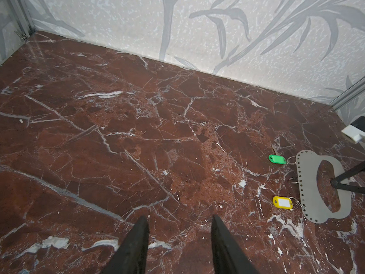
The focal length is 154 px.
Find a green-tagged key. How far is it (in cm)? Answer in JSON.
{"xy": [277, 159], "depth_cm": 40.3}
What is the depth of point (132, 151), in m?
0.311
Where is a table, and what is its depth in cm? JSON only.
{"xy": [127, 142], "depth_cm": 31.9}
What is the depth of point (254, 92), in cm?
56.1
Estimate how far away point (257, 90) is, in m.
0.577
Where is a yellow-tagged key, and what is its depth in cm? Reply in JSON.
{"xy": [283, 202], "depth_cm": 33.4}
